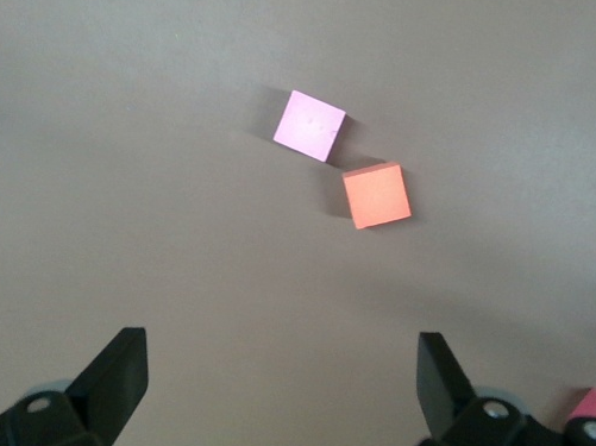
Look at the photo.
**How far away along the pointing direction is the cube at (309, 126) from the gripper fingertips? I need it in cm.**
34.8

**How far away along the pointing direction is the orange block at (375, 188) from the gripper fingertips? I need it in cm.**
34.9

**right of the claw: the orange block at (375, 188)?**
yes

